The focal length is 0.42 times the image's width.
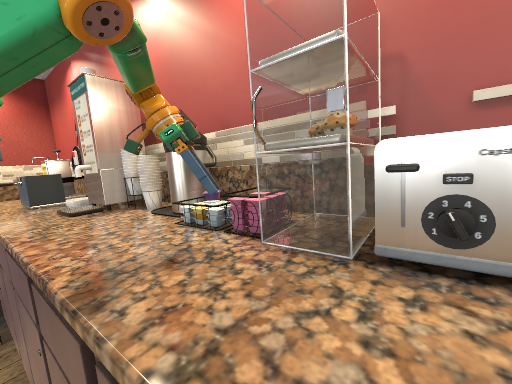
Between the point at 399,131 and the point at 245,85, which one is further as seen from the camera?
the point at 245,85

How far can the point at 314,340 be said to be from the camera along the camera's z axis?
0.727ft

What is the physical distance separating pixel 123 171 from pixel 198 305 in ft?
3.495

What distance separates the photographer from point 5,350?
149.2cm

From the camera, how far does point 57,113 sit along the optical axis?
2208 millimetres

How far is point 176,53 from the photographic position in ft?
3.443

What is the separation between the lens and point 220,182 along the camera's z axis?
3.178 ft

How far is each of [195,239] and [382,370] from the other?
453mm

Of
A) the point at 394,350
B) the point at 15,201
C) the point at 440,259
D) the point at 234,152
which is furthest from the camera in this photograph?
the point at 15,201

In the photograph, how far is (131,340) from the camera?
24.0cm

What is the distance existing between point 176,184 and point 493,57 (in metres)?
0.894

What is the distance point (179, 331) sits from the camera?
0.248 metres

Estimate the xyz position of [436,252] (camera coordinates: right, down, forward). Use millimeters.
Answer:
(257, 86, 327)

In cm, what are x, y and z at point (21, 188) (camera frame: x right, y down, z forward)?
(-143.8, -2.1, 140.5)

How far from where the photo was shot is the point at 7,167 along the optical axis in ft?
6.931

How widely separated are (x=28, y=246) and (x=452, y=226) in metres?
0.919

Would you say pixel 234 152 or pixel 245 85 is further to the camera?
pixel 234 152

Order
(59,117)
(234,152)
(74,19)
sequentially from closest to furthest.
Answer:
(74,19) → (234,152) → (59,117)

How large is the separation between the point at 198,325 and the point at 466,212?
0.358 m

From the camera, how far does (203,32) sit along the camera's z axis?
3.058ft

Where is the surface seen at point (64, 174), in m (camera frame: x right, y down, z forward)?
(-1.476, -0.135, 1.766)

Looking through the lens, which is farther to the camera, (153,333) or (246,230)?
(246,230)

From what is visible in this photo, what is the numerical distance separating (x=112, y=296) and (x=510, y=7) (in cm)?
87.4
